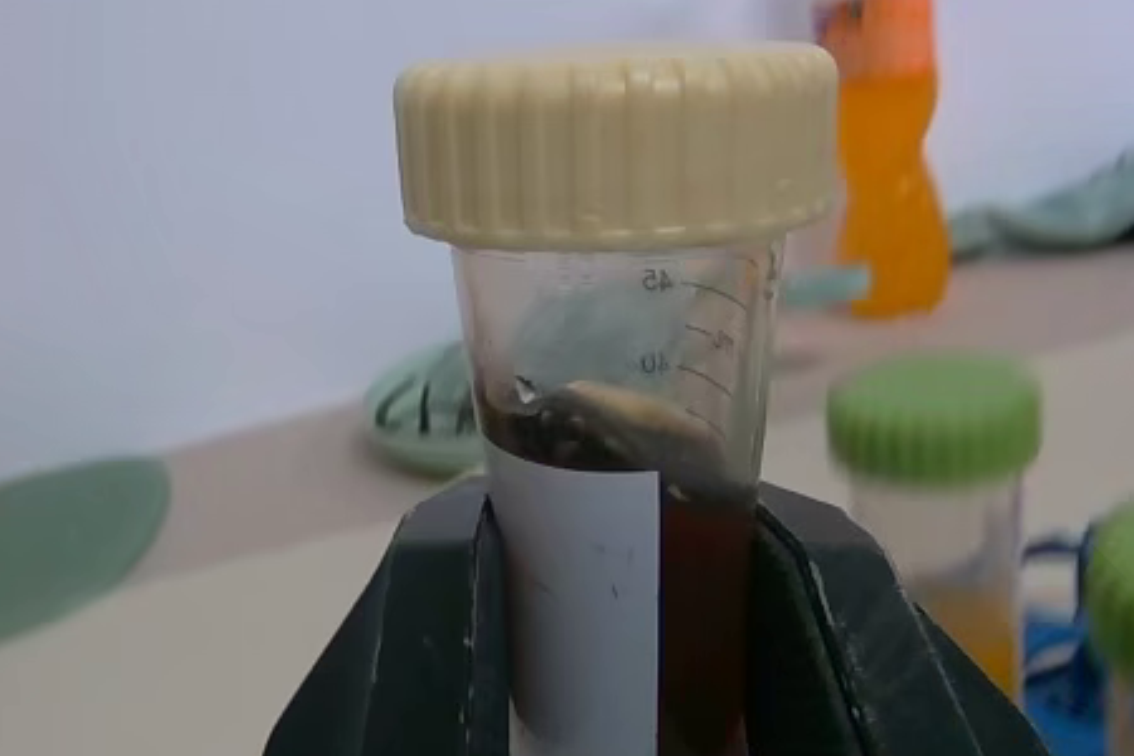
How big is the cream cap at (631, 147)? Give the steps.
Physical span ~ 3.2 cm
Endpoints: (400, 154), (835, 142)
Span in pixels = sqrt((835 - 400)**2 + (154 - 142)**2) = 435 px
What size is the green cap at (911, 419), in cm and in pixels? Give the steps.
Physical span ~ 3.2 cm
Endpoints: (827, 419), (1039, 419)
Span in pixels = 1039 - 827 = 212 px
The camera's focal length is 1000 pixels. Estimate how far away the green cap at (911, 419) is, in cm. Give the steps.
Depth = focal length * physical span / span in pixels = 1000 * 3.2 / 212 = 15.1 cm
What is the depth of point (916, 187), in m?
0.54
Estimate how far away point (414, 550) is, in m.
0.08
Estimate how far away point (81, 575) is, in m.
0.45
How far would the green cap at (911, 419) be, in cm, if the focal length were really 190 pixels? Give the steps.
Depth = focal length * physical span / span in pixels = 190 * 3.2 / 212 = 2.9 cm
